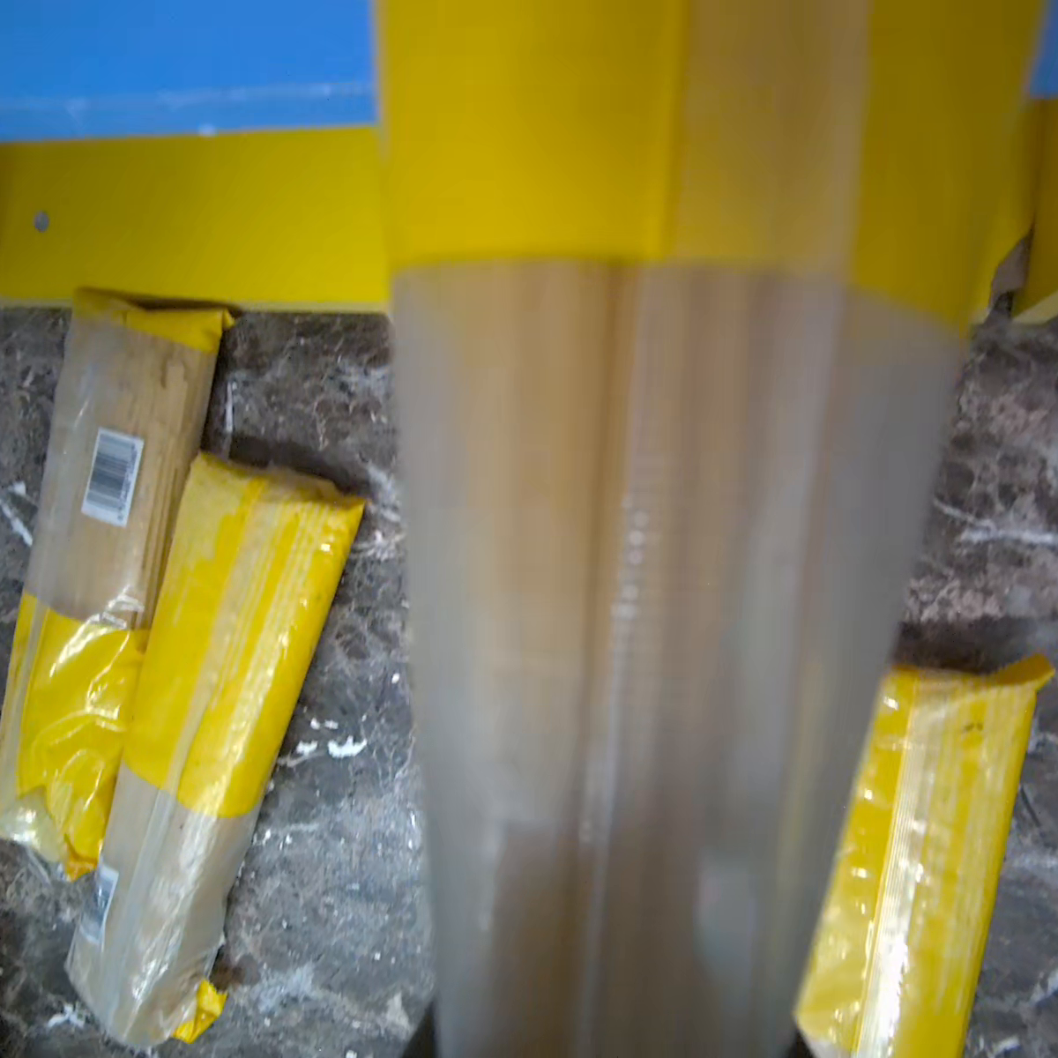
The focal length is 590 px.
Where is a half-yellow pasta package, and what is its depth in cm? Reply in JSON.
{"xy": [133, 387], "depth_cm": 27.4}
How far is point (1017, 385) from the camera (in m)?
0.24
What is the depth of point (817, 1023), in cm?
23.3
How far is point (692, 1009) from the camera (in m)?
0.06
